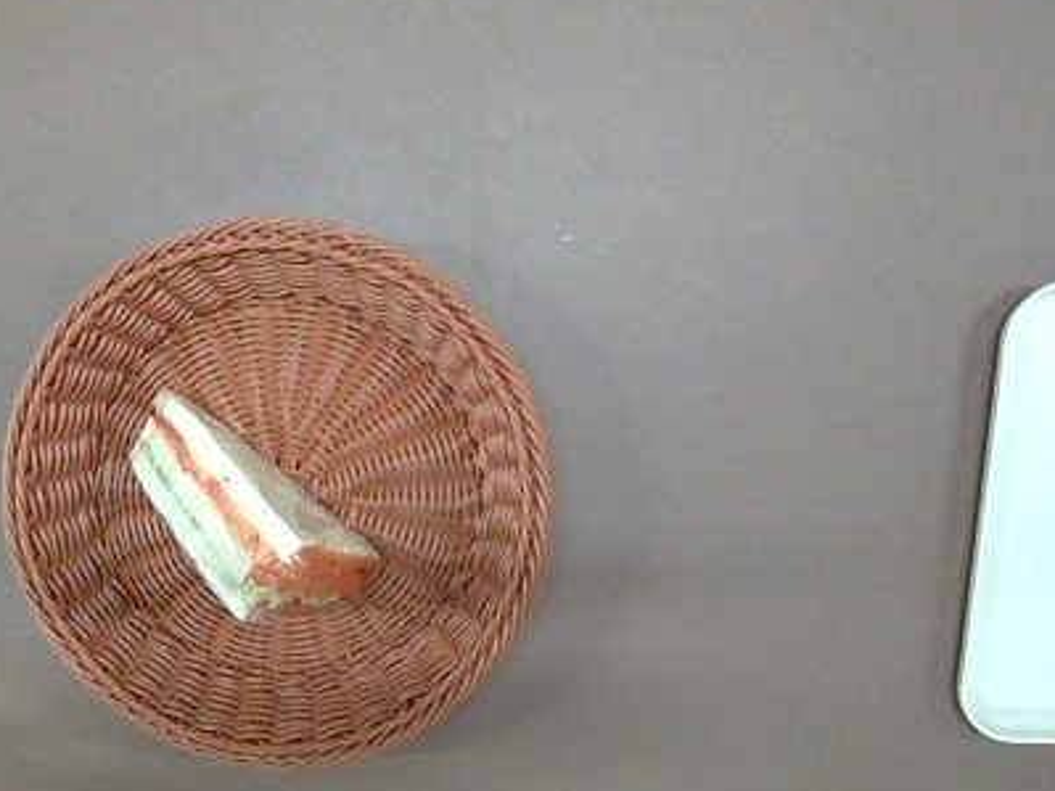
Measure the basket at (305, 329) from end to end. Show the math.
Actual span ≈ 29.2 cm
Opposite edges: (83, 297), (475, 690)
Span in the image = √((475 − 83)² + (690 − 297)²) = 555 px
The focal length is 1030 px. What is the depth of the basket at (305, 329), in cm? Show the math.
Distance from the camera = focal length × actual span ÷ span in the image = 1030 × 29.2 ÷ 555 = 54.2 cm
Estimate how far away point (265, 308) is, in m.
0.568
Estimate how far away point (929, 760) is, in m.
0.612
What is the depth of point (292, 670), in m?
0.601
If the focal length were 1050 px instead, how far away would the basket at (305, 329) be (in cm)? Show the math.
Distance from the camera = focal length × actual span ÷ span in the image = 1050 × 29.2 ÷ 555 = 55.2 cm
